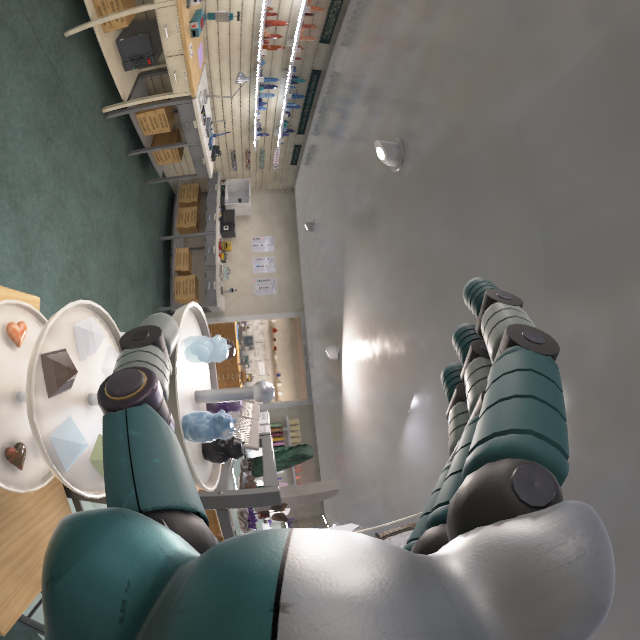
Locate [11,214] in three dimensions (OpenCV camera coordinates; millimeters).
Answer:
(-1640, -561, 813)

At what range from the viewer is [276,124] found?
9.702 feet

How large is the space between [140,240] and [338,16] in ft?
10.238

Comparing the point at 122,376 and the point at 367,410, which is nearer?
the point at 122,376

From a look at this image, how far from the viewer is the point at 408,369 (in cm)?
139.8

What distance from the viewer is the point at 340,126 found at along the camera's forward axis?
2033mm

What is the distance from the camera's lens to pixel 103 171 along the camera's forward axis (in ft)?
5.878

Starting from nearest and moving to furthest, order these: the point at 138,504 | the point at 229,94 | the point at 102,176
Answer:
the point at 138,504 → the point at 102,176 → the point at 229,94

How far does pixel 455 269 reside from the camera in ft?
3.220

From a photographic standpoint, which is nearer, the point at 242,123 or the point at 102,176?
the point at 102,176

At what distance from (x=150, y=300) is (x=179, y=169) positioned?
2001 millimetres

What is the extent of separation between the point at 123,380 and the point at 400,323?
143.8cm

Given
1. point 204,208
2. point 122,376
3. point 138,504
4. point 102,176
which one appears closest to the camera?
point 138,504

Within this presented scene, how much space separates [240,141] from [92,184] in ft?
6.983

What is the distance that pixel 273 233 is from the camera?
448.3 centimetres

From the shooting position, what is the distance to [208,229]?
3.671m

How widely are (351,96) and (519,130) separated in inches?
65.13

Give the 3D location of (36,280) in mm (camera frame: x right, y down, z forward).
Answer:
(-1678, -234, 1103)

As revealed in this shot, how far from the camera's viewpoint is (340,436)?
2823mm

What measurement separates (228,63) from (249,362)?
7.265 m

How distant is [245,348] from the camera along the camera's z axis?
761.0cm

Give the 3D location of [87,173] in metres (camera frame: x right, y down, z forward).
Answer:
(-1.843, -1.161, 1.543)

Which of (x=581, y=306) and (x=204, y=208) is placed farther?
(x=204, y=208)
